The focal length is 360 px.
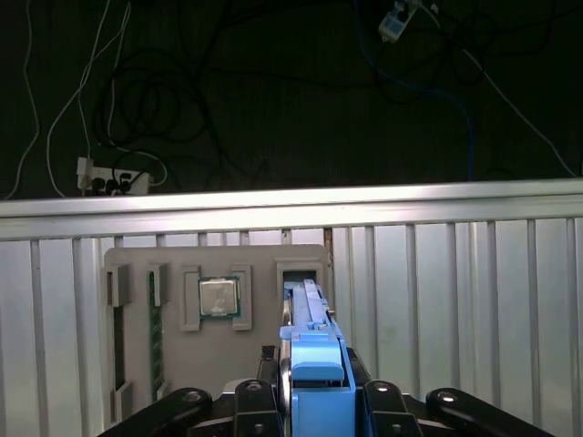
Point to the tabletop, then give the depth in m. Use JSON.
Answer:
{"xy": [455, 301], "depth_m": 0.350}

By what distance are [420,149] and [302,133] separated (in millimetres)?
396

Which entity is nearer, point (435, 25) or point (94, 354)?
point (94, 354)

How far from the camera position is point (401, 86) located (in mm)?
1191

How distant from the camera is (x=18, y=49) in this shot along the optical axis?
1.174 metres

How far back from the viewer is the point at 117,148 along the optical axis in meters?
1.172

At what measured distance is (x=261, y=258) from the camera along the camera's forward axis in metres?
0.337

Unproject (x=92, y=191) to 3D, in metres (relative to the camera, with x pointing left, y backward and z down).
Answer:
(0.631, -1.134, -0.100)

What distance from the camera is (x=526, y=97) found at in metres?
1.205

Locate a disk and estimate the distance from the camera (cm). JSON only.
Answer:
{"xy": [309, 310], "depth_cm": 18.6}

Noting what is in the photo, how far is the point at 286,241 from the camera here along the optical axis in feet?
1.130

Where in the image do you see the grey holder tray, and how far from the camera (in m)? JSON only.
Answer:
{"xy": [265, 259], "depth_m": 0.337}

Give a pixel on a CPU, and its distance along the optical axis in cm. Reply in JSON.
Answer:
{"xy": [219, 297], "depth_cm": 32.4}

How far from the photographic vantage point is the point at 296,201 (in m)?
0.345

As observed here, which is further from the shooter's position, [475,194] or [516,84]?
[516,84]

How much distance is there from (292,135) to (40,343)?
96.5 cm

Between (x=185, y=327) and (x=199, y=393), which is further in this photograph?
(x=185, y=327)

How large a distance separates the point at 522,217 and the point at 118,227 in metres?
0.391

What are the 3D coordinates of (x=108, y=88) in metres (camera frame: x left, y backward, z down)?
(0.600, -1.173, -0.442)

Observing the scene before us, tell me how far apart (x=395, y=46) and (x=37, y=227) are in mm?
1187

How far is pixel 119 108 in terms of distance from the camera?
1.173m
